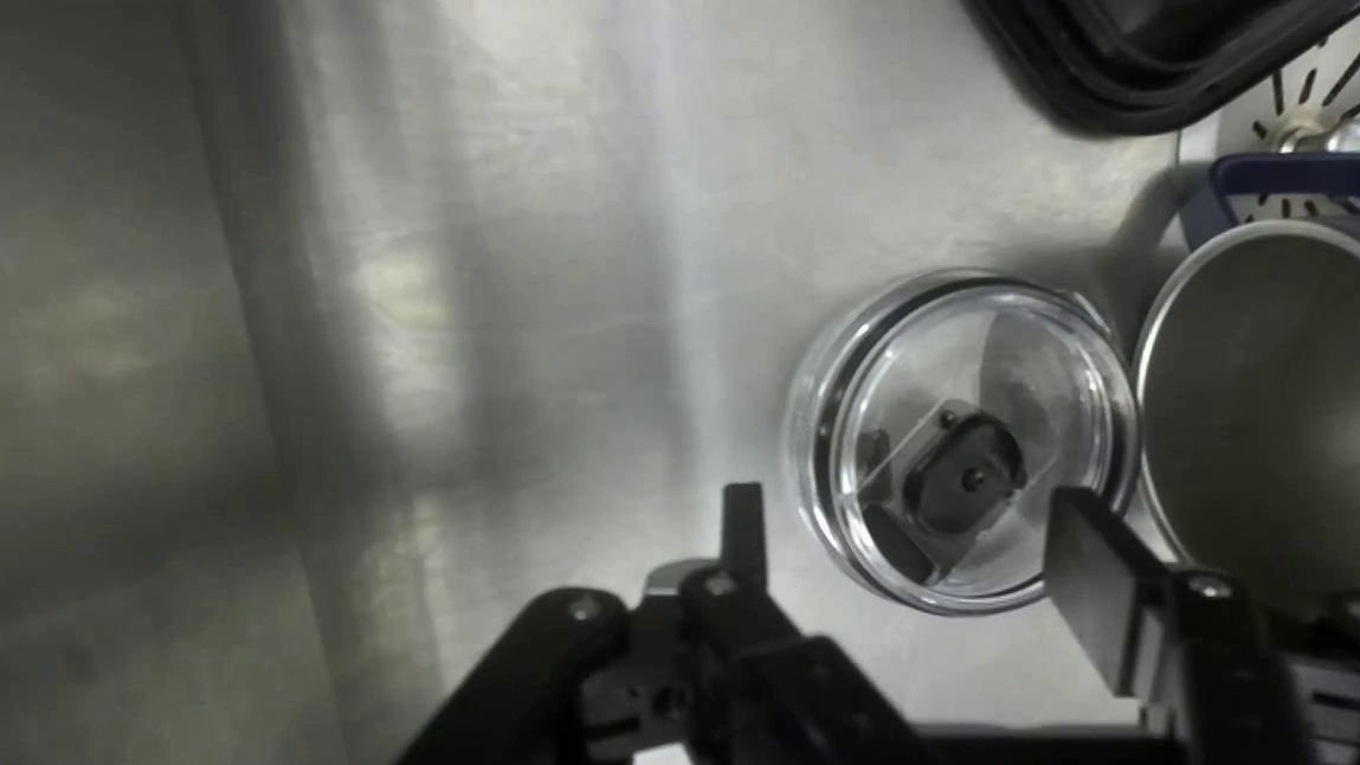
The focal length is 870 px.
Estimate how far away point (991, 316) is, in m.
0.200
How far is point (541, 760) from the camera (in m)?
0.091
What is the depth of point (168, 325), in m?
0.177
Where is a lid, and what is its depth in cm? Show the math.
Position in the image: (923, 448)
Opposite edges: (963, 272), (963, 612)
Apparent span = 612 - 272 = 340 px
True span: about 8.0 cm
Distance from the camera = focal length * true span / apparent span = 870 * 8.0 / 340 = 20.5 cm
